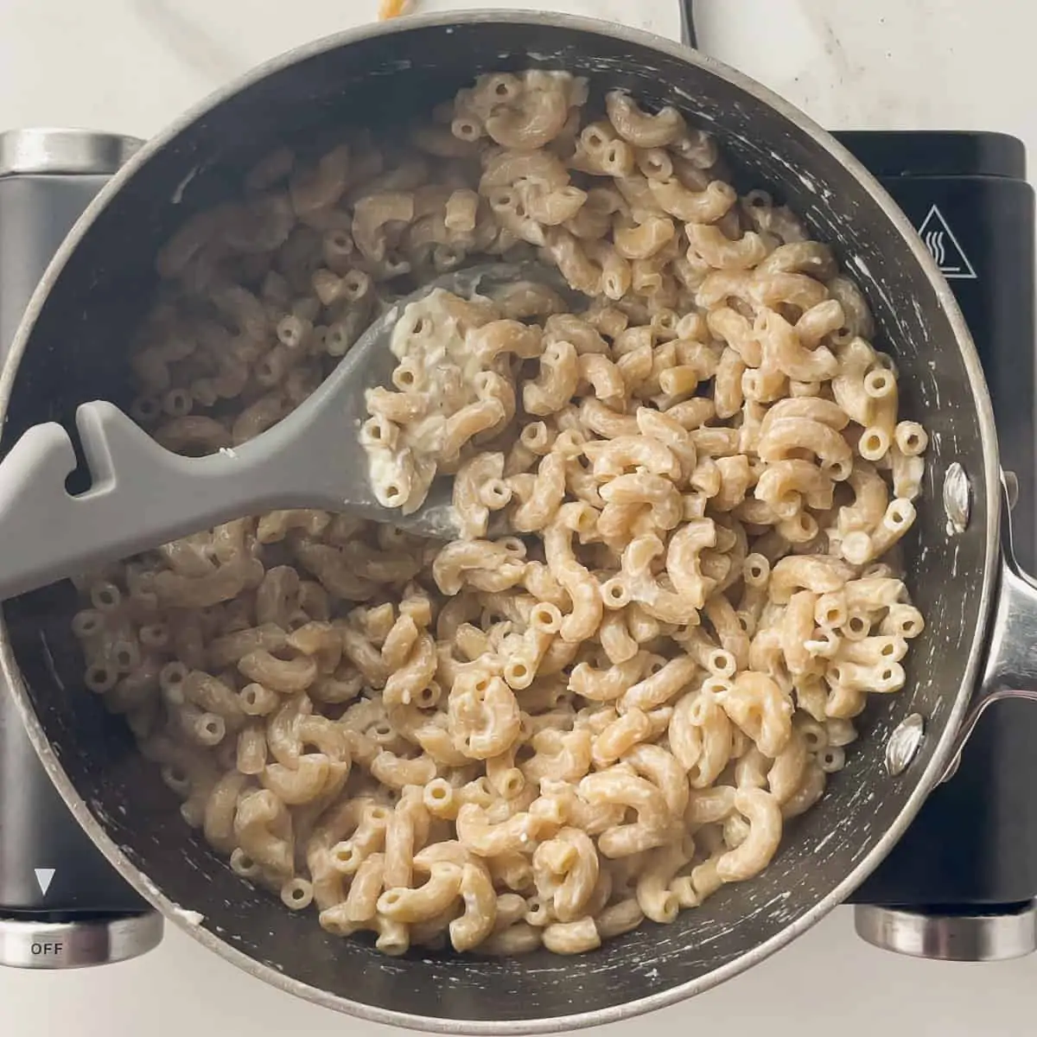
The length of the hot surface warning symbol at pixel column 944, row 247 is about 0.02 m.
